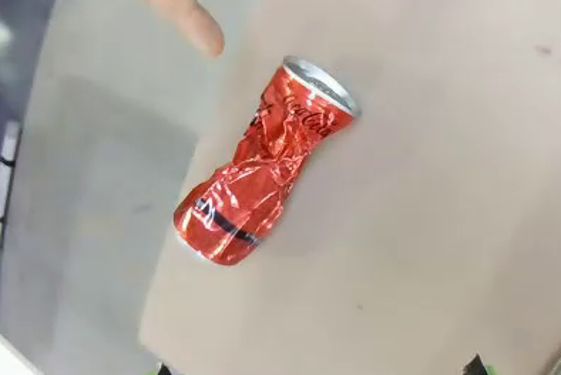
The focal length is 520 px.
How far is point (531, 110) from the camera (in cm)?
26.8
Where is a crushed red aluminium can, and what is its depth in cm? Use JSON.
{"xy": [231, 211], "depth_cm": 29.9}
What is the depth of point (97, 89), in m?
1.320
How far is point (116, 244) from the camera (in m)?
1.417
